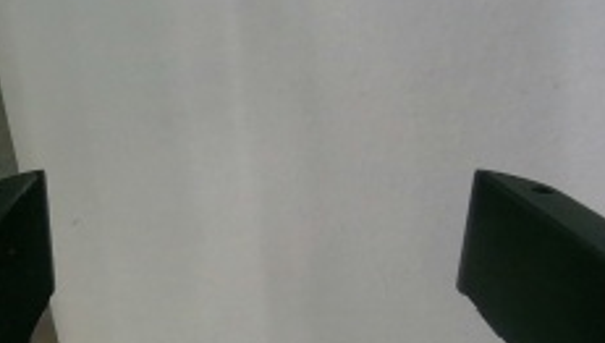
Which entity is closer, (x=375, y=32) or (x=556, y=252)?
(x=556, y=252)

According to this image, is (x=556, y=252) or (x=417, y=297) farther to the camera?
(x=417, y=297)

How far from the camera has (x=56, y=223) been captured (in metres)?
0.22

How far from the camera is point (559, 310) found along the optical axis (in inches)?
3.37

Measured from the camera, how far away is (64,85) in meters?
0.21

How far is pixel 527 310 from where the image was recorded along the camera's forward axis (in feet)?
0.30

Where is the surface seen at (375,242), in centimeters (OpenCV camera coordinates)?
(2.8, 2.8, 23.1)

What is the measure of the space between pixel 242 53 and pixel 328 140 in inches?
1.83

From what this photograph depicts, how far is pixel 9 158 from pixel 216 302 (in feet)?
0.51

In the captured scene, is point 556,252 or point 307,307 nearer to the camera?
point 556,252

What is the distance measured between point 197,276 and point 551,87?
0.494ft

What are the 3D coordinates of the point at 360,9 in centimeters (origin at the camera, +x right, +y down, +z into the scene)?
(2.0, -5.9, 21.5)

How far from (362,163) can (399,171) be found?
14 millimetres

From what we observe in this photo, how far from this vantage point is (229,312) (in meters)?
0.23

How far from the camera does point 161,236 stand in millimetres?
225

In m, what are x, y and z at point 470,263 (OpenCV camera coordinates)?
(0.030, 0.017, 0.109)

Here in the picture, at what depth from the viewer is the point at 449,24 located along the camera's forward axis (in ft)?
0.71

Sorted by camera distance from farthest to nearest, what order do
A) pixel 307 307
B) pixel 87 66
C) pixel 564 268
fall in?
pixel 307 307 → pixel 87 66 → pixel 564 268

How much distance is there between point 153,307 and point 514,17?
17.7cm

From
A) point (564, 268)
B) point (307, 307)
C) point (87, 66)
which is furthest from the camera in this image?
point (307, 307)

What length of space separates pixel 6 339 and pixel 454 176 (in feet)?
0.60

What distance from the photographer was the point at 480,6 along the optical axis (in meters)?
0.22

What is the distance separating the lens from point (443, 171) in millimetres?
227
